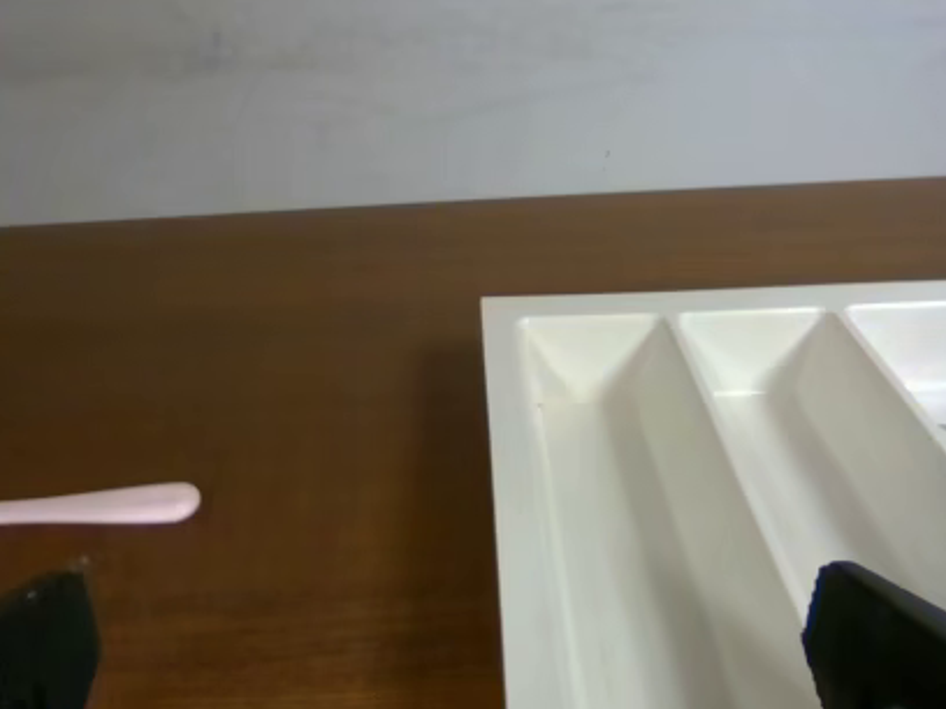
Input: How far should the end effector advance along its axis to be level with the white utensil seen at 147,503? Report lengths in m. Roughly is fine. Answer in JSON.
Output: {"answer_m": 0.20}
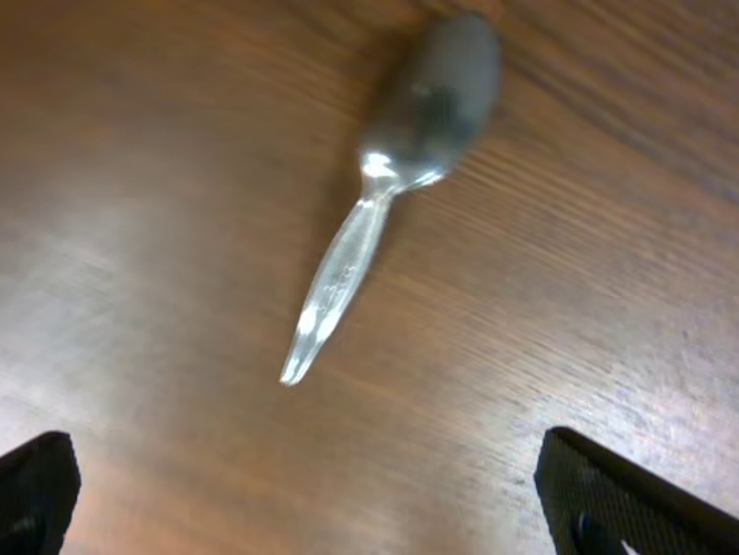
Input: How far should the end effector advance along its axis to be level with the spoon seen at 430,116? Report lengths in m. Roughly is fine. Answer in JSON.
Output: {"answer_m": 0.05}
